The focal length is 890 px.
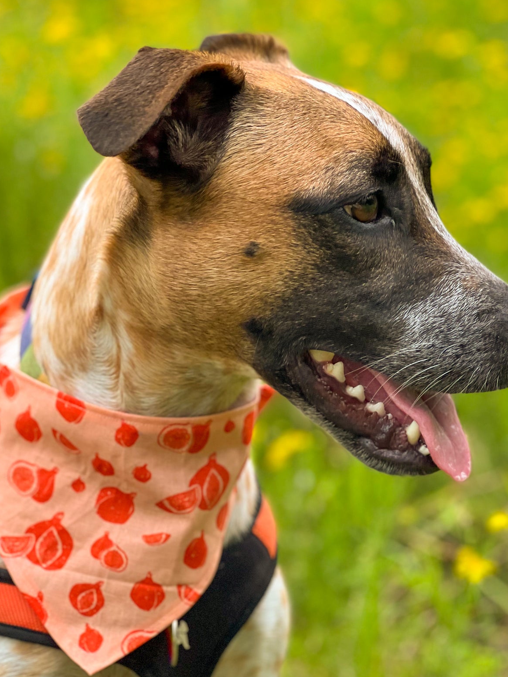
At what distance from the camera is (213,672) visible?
211cm

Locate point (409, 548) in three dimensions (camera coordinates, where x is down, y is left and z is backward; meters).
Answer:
(0.84, -0.62, -3.56)

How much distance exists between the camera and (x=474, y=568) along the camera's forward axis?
221cm

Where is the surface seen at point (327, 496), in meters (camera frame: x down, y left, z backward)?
(0.57, -0.26, -3.19)

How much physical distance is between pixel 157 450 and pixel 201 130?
0.71 metres

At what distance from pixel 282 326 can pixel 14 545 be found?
0.76m

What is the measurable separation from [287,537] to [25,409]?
1496mm

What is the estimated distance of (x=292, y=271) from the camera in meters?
1.81

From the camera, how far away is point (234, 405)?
6.99 ft

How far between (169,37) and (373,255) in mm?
3815

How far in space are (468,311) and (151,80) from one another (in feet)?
2.64

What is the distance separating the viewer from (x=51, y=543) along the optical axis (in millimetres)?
1966

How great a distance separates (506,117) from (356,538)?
2.58 m

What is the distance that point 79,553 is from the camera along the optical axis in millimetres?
1988

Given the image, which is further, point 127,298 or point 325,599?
point 325,599

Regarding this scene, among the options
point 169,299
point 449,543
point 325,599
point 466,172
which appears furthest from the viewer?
point 466,172

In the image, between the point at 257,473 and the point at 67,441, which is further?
the point at 257,473

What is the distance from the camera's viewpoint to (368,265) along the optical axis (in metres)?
1.82

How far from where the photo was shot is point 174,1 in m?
5.96

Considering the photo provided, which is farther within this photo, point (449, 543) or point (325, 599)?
point (449, 543)

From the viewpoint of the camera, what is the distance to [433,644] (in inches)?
112

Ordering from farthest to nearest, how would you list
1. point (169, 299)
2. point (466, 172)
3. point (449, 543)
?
point (466, 172) > point (449, 543) > point (169, 299)

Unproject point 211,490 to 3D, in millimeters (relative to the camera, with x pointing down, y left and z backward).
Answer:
(351, 99, -2049)
